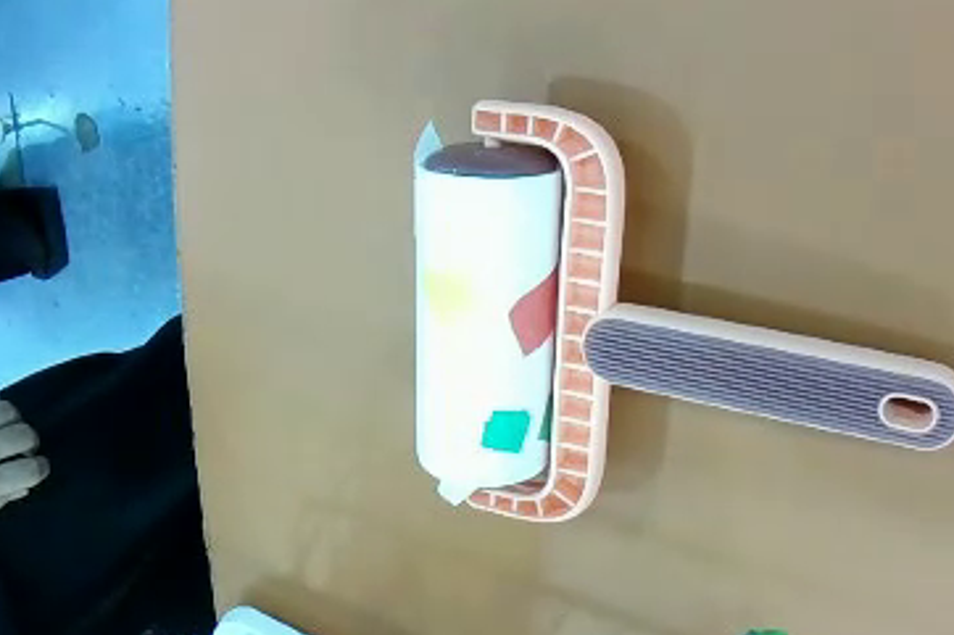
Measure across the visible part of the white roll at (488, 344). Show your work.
Actual span: about 10.4 cm
Edges: (488, 148), (488, 486)
Span in pixels = 486 - 148 = 338 px
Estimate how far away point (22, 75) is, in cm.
112.1
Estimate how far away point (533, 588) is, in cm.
37.6
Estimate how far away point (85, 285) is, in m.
1.197
